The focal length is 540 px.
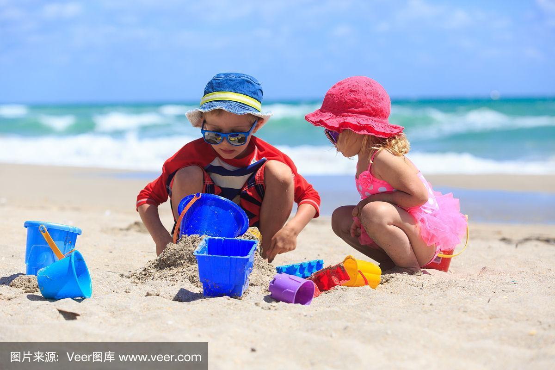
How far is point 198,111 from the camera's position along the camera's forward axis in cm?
321

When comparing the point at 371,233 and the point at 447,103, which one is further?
the point at 447,103

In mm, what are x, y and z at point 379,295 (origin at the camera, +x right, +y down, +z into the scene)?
(492, 532, 2578)

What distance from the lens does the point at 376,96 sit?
3.04 metres

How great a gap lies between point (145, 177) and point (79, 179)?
1082 millimetres

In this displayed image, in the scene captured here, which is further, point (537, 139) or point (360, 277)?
point (537, 139)

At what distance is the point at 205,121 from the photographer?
10.6ft

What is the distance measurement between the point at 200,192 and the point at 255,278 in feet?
2.24

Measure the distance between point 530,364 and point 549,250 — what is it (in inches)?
106

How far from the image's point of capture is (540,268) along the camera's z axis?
3.43 m

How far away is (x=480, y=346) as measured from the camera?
1.96 metres

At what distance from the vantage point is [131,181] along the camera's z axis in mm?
8594

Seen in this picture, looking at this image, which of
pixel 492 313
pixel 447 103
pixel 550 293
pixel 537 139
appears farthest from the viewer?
pixel 447 103

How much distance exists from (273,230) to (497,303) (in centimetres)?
134

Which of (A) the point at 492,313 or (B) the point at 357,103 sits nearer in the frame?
(A) the point at 492,313

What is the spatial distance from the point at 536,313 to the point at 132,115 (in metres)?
24.3

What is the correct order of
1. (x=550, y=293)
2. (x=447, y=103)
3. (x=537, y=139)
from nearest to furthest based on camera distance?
(x=550, y=293), (x=537, y=139), (x=447, y=103)

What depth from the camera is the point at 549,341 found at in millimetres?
2010

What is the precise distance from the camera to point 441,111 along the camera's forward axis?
22781 millimetres

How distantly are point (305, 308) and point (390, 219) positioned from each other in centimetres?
81

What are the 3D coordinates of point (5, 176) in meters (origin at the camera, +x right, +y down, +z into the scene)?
(-4.63, -0.15, 9.14)

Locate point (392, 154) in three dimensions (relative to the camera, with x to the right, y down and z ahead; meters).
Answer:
(0.63, -0.17, 2.94)

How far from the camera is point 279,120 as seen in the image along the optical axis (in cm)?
2077
